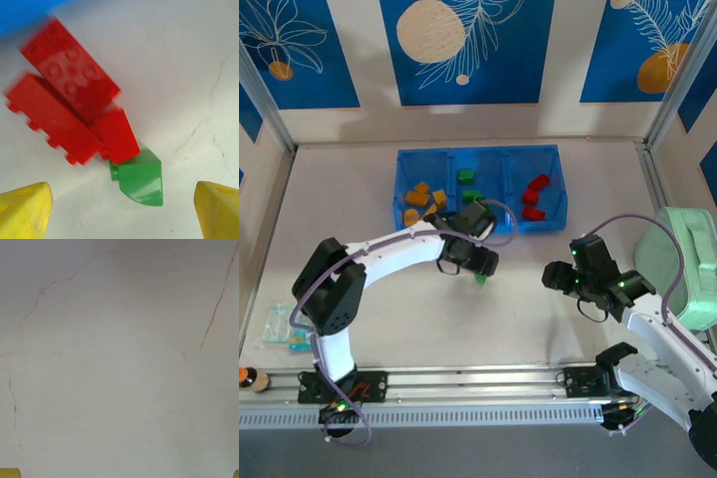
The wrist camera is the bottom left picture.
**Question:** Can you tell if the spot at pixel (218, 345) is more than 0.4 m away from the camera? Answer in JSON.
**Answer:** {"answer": false}

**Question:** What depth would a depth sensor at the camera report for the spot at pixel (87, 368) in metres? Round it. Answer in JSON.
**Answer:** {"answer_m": 0.21}

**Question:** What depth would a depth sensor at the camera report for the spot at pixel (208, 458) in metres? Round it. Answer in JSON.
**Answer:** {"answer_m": 0.18}

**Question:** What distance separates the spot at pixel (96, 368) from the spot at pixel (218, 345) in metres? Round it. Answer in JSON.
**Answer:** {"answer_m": 0.07}

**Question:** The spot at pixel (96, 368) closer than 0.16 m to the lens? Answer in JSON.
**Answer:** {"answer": false}

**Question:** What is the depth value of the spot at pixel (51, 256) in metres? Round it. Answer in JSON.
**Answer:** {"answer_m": 0.22}

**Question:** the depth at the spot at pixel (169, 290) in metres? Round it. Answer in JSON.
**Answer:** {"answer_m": 0.19}

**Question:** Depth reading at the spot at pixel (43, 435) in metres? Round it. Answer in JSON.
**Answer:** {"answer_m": 0.22}

